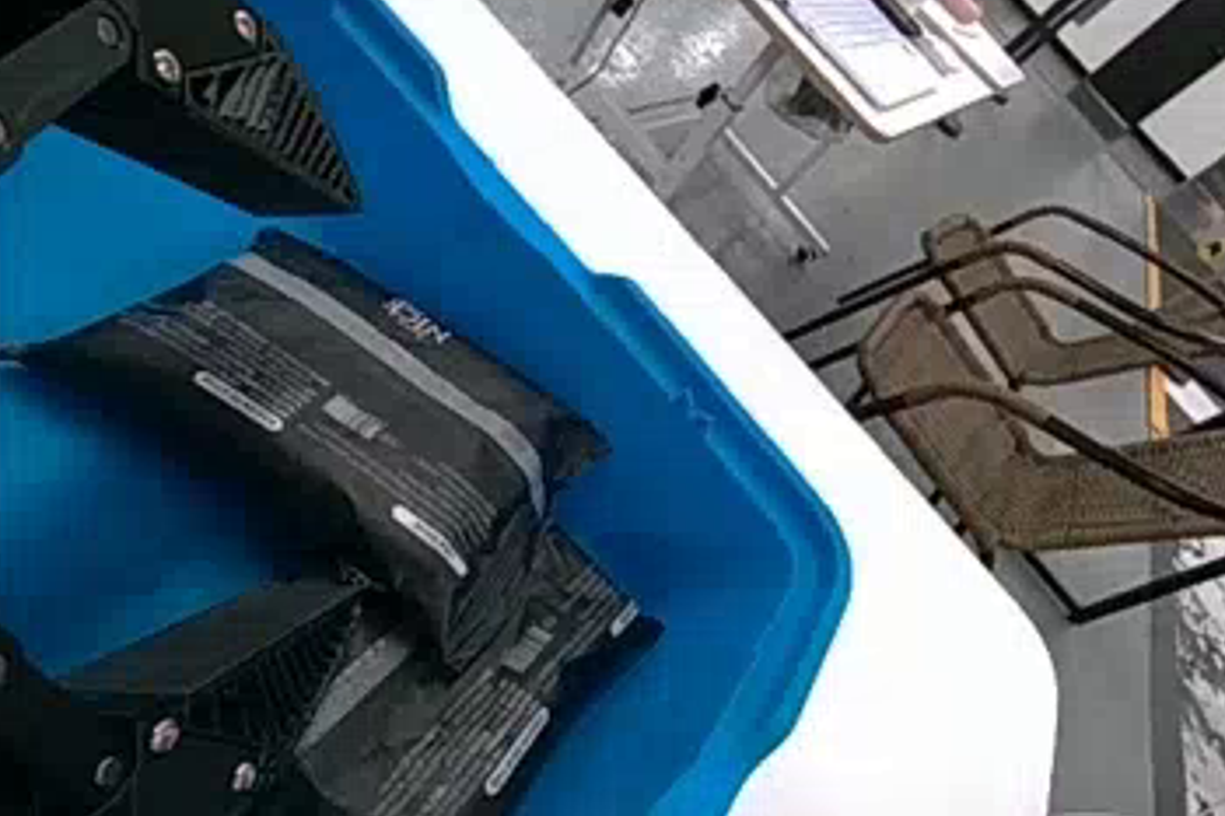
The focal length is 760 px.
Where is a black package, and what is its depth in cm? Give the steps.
Position in the image: (292, 372)
Edges: (168, 294), (529, 552)
Span in pixels = sqrt((529 - 168)^2 + (552 - 294)^2) = 444 px
Actual span: about 11.9 cm
Depth = focal length * actual span / span in pixels = 760 * 11.9 / 444 = 20.4 cm
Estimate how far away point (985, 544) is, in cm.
117.0
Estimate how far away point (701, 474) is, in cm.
23.6
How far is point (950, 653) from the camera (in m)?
0.370
